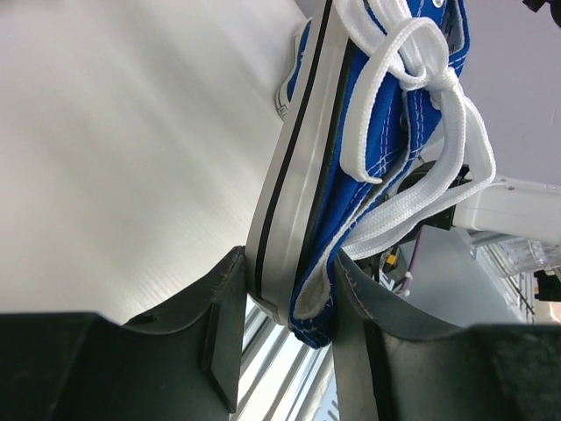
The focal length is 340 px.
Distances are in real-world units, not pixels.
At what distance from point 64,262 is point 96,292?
31 mm

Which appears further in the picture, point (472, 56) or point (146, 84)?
point (472, 56)

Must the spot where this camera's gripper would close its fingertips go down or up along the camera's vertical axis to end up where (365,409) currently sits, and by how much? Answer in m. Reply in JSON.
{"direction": "down", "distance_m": 0.025}

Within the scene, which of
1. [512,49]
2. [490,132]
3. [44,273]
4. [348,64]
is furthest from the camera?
[490,132]

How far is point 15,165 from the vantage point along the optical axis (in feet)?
0.810

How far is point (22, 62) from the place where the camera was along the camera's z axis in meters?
0.274

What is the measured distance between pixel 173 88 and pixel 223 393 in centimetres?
34.6

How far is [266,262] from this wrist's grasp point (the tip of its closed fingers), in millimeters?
25

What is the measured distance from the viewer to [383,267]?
0.499 meters

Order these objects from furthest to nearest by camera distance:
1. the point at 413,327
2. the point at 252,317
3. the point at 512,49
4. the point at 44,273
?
1. the point at 512,49
2. the point at 252,317
3. the point at 44,273
4. the point at 413,327

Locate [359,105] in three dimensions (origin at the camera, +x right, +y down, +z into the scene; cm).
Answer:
(2.4, -3.4, 11.0)

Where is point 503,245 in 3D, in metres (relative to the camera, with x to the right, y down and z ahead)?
(0.502, 0.078, 0.778)

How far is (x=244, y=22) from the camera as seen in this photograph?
0.488 m

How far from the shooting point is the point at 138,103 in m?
0.331

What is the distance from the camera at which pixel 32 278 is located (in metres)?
0.231

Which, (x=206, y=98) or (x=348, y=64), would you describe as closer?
(x=348, y=64)

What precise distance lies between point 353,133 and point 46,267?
238 mm

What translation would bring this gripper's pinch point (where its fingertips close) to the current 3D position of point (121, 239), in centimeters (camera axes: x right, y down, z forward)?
(-13.5, 0.4, 12.9)

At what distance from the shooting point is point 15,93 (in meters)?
0.263

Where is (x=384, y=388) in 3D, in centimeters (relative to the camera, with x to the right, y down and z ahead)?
(1.8, 3.2, 6.2)

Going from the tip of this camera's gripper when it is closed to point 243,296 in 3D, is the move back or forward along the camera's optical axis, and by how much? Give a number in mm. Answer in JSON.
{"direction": "back", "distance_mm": 26}

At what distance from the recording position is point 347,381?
0.091 m

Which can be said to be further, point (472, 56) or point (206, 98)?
point (472, 56)

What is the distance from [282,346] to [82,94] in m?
0.300

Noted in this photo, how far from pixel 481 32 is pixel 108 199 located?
2.009ft

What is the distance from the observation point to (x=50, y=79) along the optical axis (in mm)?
284

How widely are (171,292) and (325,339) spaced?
19.8 centimetres
